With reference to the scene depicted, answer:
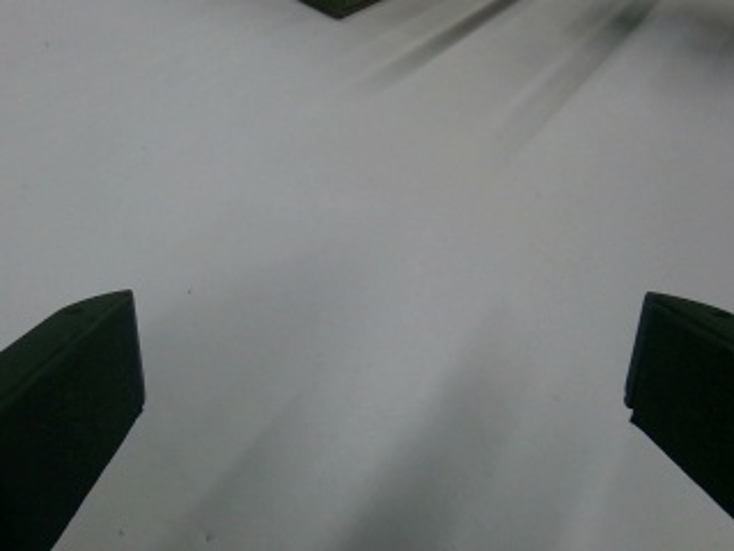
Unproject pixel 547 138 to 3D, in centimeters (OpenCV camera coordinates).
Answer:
(8.1, -6.2, 23.0)

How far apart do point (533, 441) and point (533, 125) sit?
15.4 cm

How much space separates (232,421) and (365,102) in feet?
0.51

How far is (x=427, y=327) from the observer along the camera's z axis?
0.510 ft

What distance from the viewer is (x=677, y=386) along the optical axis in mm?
81

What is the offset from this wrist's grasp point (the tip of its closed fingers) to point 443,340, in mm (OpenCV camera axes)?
(19, 14, 41)

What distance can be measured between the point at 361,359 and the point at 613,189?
14.0 cm

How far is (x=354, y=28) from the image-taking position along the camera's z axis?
26.5cm

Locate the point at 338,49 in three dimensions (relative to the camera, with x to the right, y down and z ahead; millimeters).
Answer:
(-15, -114, 250)

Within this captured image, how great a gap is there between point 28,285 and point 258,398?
7.8cm

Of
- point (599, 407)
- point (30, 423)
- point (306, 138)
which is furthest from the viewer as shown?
point (306, 138)

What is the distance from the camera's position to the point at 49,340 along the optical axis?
67 millimetres

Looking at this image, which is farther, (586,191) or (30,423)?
(586,191)

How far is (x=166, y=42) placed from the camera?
23.1 cm

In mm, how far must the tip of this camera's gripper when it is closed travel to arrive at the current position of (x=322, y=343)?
39

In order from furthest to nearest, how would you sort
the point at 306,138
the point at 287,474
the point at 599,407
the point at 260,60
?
the point at 260,60 → the point at 306,138 → the point at 599,407 → the point at 287,474

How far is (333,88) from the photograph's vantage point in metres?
0.23

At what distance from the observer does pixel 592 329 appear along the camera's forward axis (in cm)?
16.6

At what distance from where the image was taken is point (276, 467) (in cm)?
12.2

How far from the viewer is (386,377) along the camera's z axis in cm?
14.3

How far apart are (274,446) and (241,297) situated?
47 millimetres

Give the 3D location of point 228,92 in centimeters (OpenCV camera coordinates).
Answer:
(-6.1, -8.0, 21.3)

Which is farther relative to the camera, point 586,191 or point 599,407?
point 586,191

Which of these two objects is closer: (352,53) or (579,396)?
(579,396)

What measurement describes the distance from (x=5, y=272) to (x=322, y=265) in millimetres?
97

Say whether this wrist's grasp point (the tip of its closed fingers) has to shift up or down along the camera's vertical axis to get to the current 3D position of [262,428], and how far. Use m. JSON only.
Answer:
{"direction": "down", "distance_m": 0.033}

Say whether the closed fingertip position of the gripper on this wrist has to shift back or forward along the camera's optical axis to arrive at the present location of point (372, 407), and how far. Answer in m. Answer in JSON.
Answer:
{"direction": "forward", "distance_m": 0.024}
